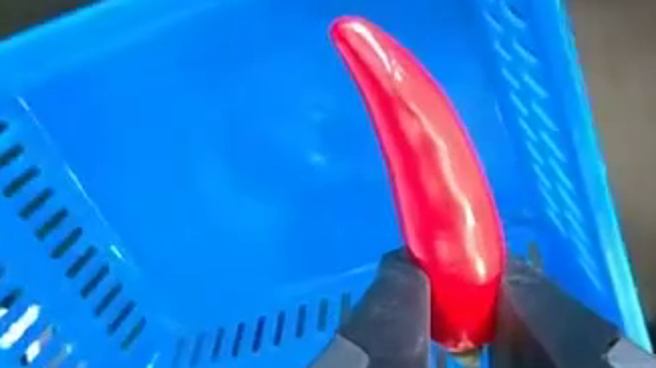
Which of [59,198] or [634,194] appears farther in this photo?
[59,198]

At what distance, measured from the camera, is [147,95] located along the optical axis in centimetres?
18.2

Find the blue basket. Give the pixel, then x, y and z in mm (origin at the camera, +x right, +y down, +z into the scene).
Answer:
[157,210], at (-49, 8, 200)

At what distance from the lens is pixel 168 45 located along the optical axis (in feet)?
0.571

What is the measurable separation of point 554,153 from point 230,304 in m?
0.123

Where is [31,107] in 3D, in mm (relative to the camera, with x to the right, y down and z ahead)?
(-80, -21, 190)

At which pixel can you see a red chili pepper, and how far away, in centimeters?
(429, 200), 9.6 centimeters

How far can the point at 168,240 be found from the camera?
205 millimetres

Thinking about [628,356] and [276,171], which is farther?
[276,171]

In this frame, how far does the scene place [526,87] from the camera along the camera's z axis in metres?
0.131

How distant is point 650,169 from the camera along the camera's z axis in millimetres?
168

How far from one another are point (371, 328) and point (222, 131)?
0.384 feet

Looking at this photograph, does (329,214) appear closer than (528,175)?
No

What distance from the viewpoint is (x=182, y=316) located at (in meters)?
0.218

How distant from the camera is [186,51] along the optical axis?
174 mm

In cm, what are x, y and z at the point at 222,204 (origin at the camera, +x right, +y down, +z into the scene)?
(-3.0, 0.6, 19.5)

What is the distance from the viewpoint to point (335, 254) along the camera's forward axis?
0.197 metres

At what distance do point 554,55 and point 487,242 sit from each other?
0.033 m

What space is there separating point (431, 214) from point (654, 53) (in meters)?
0.094
